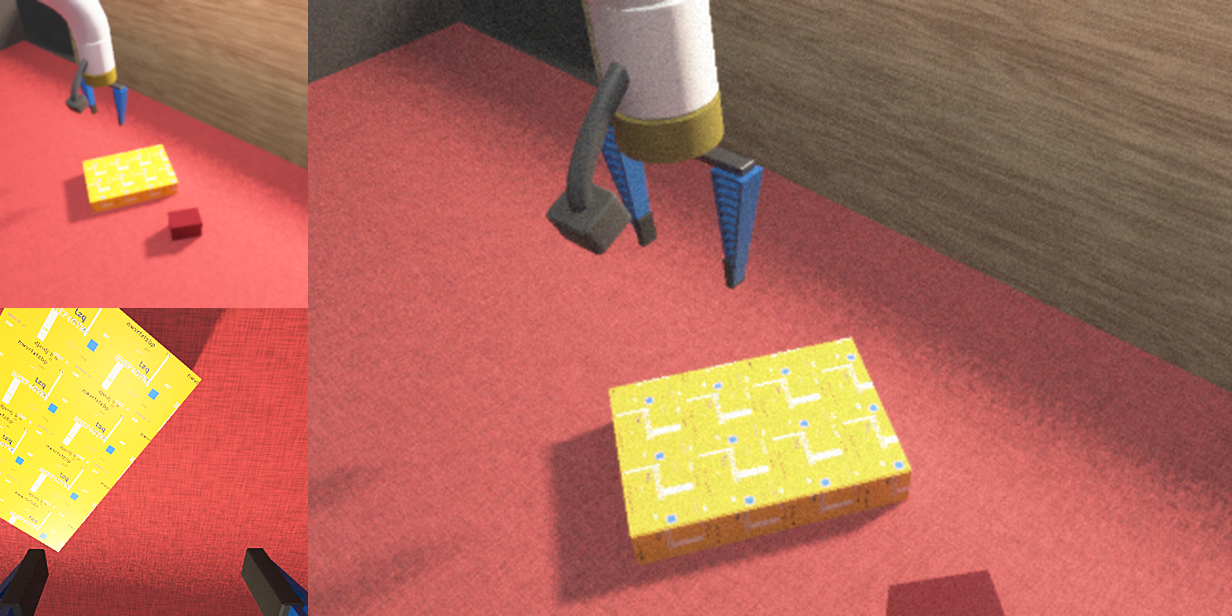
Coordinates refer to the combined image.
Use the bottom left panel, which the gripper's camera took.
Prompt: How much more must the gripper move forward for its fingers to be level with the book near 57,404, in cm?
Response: 11 cm

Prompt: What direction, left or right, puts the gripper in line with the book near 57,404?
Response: left

